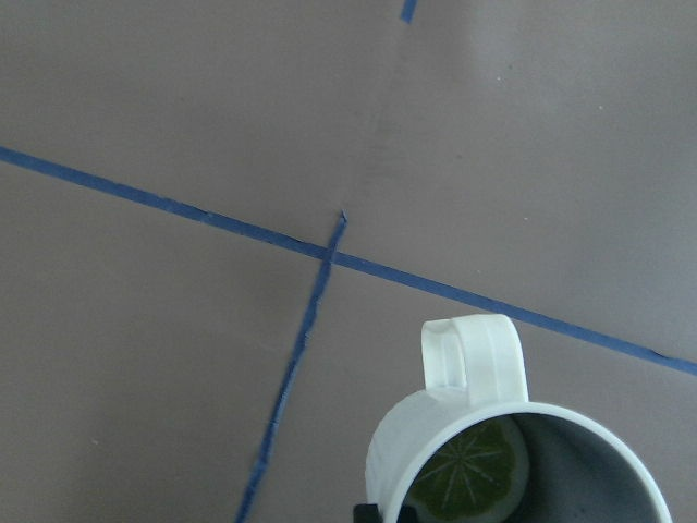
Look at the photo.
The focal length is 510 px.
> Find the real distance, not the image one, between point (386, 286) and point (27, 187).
11 inches
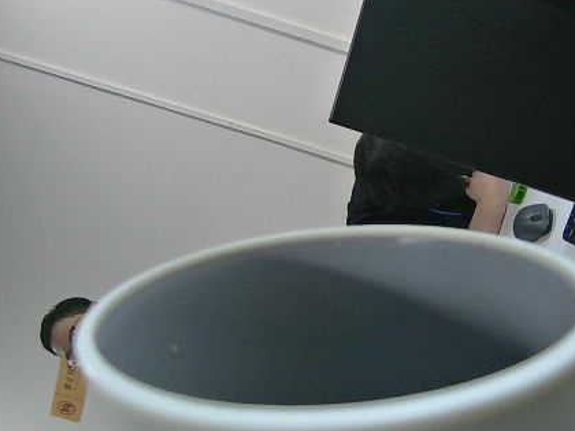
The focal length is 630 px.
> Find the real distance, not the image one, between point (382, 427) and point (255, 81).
100 inches
